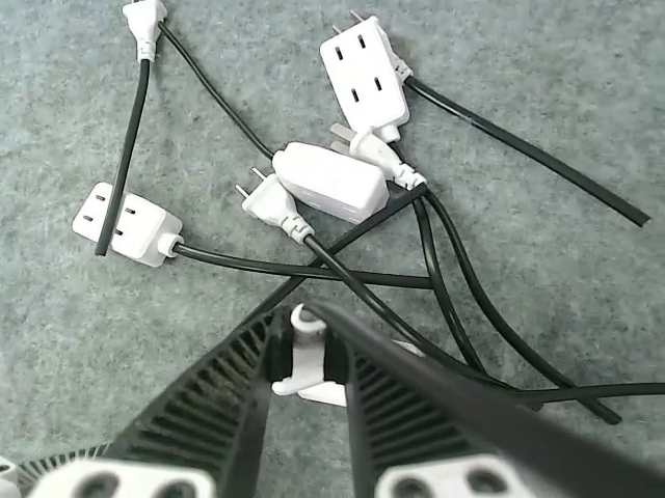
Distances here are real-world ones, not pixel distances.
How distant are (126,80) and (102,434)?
0.656 ft

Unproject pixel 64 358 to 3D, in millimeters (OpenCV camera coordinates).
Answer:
(-142, 56, 240)

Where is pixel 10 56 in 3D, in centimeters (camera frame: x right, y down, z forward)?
(-22.3, -13.0, 31.2)

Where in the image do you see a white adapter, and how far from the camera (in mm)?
[327,182], 211 mm

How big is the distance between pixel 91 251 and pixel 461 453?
0.237 meters

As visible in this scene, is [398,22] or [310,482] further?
[398,22]

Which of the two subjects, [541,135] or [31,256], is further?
[31,256]

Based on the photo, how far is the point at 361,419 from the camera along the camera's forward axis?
92mm

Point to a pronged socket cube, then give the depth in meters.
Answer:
[364,73], 0.224 meters

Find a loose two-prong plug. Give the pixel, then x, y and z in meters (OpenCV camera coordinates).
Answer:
[272,202], at (-0.034, -0.023, 0.227)

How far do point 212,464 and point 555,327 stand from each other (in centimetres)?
16.2

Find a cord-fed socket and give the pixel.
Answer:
(120, 222)

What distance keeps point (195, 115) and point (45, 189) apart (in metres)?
0.099

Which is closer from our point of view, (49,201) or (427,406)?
(427,406)

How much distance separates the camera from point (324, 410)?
0.680 feet

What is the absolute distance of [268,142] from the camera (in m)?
0.251

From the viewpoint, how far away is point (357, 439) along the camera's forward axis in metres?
0.088

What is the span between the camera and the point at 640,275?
0.196 metres

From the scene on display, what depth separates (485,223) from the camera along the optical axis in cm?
21.5

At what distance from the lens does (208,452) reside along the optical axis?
0.081 m

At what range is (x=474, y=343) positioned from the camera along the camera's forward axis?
0.663 ft
